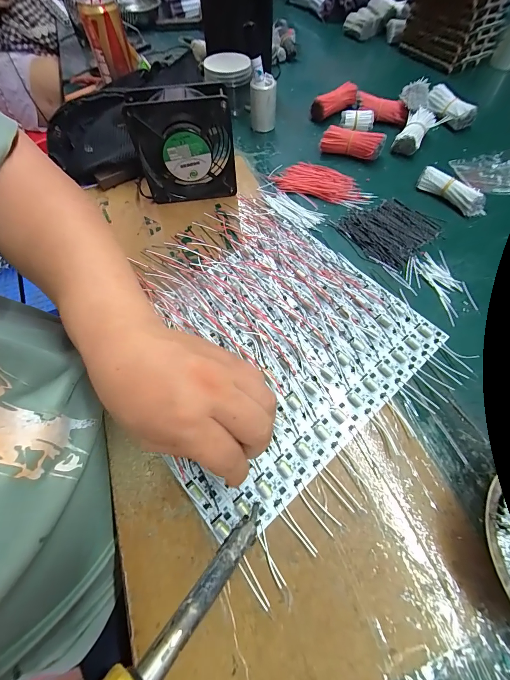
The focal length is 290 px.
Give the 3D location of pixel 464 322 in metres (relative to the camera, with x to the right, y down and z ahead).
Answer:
(0.227, -0.019, 0.314)

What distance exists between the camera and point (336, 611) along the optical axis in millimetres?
203

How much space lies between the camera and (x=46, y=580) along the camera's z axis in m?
0.223

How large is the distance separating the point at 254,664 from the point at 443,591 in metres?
0.140

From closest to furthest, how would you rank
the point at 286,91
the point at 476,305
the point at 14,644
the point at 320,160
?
the point at 14,644, the point at 476,305, the point at 320,160, the point at 286,91

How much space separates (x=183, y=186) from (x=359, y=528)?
1.527 feet

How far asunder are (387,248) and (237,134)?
0.358 m

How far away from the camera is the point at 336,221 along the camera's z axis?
0.392 metres

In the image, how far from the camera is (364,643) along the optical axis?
19.5 centimetres

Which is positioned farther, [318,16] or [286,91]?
[318,16]

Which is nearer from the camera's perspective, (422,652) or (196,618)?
(196,618)

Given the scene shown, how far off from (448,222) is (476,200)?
4.1cm

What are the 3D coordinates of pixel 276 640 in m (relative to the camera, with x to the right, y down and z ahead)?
(0.015, 0.205, 0.197)

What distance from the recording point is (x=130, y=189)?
1.438 ft

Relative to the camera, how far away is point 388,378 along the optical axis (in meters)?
0.281

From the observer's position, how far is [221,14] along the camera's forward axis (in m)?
0.582

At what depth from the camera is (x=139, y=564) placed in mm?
220

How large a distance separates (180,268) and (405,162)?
1.266 feet

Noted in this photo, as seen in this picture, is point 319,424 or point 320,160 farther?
point 320,160

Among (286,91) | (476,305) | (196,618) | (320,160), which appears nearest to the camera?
(196,618)

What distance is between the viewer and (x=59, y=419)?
0.226 metres

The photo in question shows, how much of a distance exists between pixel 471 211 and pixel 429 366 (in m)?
0.245

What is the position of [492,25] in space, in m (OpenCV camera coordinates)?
(0.445, -0.589, 0.542)
